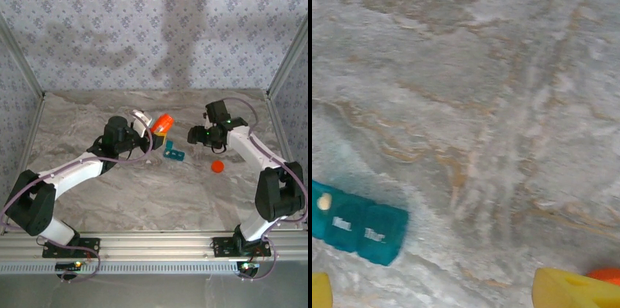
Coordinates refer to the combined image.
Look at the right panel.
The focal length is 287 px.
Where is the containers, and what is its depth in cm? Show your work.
Location: (352, 220)
Endpoints: (324, 241), (341, 191)
Size in pixels = sqrt((341 - 324)^2 + (241 - 191)^2) = 53 px
True size: about 4.0 cm
Distance from the camera = focal length * true size / size in pixels = 287 * 4.0 / 53 = 21.7 cm
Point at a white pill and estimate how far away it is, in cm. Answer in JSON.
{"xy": [324, 201], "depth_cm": 22.1}
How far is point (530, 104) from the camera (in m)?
0.193
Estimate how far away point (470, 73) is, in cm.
20.3
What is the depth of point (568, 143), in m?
0.187
